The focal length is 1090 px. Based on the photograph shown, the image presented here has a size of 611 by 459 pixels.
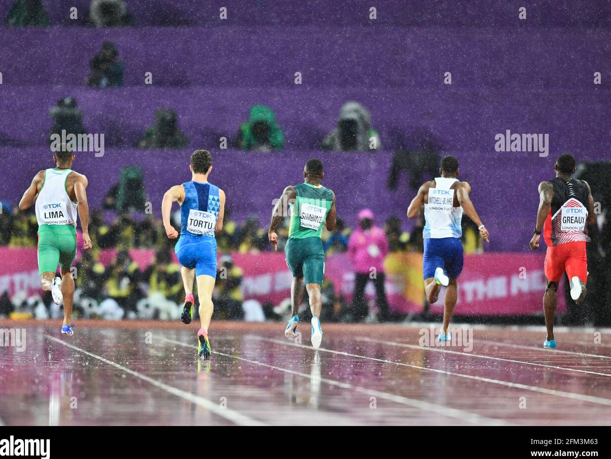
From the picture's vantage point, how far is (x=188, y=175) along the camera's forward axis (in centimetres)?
2474

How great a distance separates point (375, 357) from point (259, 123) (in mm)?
13482

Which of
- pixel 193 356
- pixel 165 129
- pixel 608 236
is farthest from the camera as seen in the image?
pixel 165 129

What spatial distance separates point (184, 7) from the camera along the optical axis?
28430mm

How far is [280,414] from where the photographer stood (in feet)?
23.1

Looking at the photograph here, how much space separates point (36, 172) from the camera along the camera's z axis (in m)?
24.9

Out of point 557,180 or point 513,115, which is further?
point 513,115

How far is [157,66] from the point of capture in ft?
89.0

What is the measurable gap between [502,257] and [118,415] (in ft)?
51.0

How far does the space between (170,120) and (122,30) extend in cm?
330

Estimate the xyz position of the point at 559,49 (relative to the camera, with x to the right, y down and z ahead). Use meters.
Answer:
(6.25, -4.42, 26.81)

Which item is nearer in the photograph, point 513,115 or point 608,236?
point 608,236

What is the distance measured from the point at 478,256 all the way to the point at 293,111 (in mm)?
6443

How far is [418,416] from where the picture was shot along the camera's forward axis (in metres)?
7.09

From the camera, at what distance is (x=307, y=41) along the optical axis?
1069 inches

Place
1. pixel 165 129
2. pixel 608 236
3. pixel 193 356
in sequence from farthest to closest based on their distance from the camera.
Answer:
pixel 165 129, pixel 608 236, pixel 193 356

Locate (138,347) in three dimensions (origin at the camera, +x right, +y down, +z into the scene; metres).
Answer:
(-2.07, 1.47, 13.46)

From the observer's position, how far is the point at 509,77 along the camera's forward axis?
2695cm

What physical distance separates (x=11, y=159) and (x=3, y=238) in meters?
3.21

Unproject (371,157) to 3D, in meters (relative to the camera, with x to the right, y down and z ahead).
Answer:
(1.50, -1.64, 24.64)

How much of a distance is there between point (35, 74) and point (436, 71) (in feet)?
32.8
